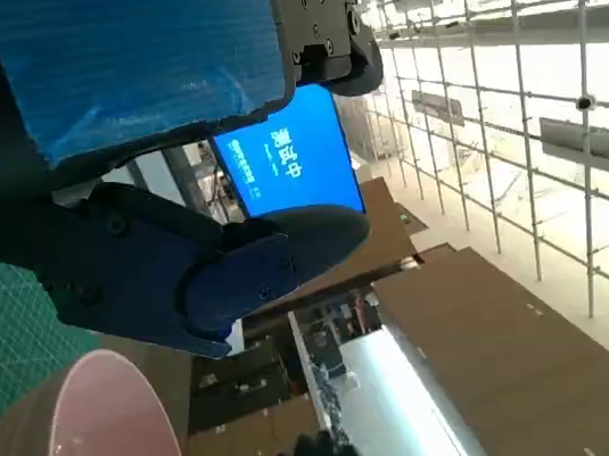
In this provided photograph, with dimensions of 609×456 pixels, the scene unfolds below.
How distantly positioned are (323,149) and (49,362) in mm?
975

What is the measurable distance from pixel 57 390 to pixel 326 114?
1.069m

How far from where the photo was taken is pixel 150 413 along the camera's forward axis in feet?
1.148

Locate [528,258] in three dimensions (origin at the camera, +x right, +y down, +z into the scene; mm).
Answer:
(1880, 259, 3762)

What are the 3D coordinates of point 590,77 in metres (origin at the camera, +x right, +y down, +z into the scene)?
(1.783, -0.938, 2.801)

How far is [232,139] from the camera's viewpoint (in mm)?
1200

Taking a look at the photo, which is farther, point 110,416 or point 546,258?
point 546,258

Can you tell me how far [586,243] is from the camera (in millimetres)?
3281

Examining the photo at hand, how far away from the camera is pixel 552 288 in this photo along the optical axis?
3367 millimetres

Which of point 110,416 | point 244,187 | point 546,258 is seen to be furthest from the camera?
point 546,258

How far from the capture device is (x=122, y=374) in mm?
325

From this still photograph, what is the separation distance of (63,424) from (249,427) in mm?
2671

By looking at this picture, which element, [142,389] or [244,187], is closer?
[142,389]

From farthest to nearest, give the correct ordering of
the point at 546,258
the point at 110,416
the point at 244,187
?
the point at 546,258 > the point at 244,187 > the point at 110,416

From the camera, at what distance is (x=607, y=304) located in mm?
3078

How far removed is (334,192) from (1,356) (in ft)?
3.506

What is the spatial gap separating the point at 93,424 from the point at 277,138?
3.216ft

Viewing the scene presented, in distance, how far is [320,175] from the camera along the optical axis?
130.1 cm

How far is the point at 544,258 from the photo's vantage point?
3615 mm

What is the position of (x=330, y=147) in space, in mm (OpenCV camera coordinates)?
(73, -228, 1266)

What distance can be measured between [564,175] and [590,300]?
0.911 metres

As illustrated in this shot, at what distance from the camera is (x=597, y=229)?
3.171 meters
